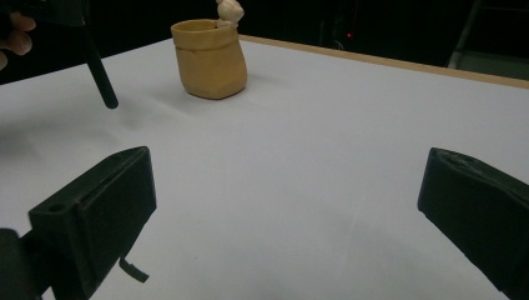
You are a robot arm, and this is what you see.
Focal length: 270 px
teleop here, will the tan cup fit between the pads at 13 cm open? Return a boolean. true
